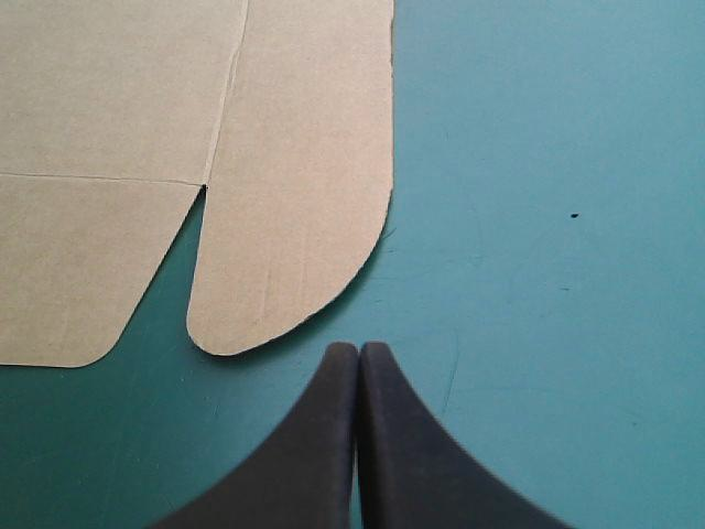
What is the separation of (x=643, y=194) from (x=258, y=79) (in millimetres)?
220

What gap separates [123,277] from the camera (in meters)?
0.26

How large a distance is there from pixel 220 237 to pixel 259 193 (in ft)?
0.10

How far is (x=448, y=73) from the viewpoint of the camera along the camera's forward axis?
322 millimetres

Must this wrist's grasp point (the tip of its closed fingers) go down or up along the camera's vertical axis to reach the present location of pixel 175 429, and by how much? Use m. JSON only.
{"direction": "down", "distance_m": 0.048}

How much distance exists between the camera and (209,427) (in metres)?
0.23

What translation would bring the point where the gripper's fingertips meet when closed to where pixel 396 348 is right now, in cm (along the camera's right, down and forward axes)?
(1.9, 1.7, 12.2)

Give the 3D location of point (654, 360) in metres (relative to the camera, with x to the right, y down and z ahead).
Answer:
(0.132, 0.053, 0.239)

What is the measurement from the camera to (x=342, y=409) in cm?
8.9

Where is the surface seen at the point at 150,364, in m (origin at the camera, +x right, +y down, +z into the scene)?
(-0.090, 0.056, 0.244)

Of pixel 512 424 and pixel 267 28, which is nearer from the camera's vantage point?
pixel 512 424

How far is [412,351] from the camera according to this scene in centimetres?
24.3

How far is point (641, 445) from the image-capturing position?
0.22 m

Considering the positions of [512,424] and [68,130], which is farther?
[68,130]

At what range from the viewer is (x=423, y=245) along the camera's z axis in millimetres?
268

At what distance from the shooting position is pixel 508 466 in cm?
22.0

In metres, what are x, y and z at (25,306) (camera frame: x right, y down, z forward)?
(-0.153, 0.032, 0.258)

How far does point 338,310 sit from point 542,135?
14.9 centimetres

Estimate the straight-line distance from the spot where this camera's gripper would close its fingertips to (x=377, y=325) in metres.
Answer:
0.13

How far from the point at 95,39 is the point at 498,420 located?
1.048 ft

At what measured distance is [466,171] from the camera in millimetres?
288

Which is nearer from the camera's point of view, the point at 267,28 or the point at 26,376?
the point at 26,376

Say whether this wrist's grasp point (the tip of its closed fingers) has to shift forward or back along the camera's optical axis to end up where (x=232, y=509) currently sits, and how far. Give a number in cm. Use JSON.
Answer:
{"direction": "back", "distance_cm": 6.1}

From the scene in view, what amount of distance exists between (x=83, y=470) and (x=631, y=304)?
0.812ft

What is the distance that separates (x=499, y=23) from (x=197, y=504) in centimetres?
33.9
